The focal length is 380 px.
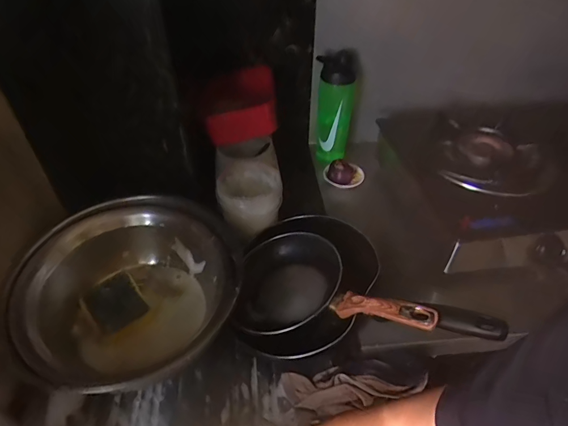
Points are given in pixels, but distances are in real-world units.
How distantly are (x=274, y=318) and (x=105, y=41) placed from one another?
487 mm

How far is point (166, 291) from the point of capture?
660 millimetres

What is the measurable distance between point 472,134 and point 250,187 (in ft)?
1.498

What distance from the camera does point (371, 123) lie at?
0.878 m

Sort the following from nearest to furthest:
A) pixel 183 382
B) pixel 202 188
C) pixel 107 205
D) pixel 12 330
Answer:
pixel 12 330, pixel 183 382, pixel 107 205, pixel 202 188

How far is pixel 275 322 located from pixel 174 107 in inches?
15.10

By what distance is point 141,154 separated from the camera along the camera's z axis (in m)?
0.668

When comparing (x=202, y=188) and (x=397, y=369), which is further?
(x=202, y=188)

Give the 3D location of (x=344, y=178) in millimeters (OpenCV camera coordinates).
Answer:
(127, -71, 797)

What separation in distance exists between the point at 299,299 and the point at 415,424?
1.096ft

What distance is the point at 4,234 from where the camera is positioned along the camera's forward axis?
52.9cm

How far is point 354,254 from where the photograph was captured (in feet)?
2.078

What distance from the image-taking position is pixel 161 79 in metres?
0.578

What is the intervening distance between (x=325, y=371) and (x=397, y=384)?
102 millimetres

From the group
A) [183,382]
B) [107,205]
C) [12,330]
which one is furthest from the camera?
[107,205]

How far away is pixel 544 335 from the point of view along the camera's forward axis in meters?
0.237

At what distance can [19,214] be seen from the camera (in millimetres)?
566

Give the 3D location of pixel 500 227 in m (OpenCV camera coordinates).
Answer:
(0.331, 0.022, 0.585)

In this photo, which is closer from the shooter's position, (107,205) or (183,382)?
(183,382)

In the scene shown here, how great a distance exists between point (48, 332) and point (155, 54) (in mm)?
462

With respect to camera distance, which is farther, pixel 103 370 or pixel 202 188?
pixel 202 188

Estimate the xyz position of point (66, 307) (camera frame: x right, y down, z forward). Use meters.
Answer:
(-0.359, 0.155, 0.631)

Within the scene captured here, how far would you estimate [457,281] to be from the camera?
2.082 feet
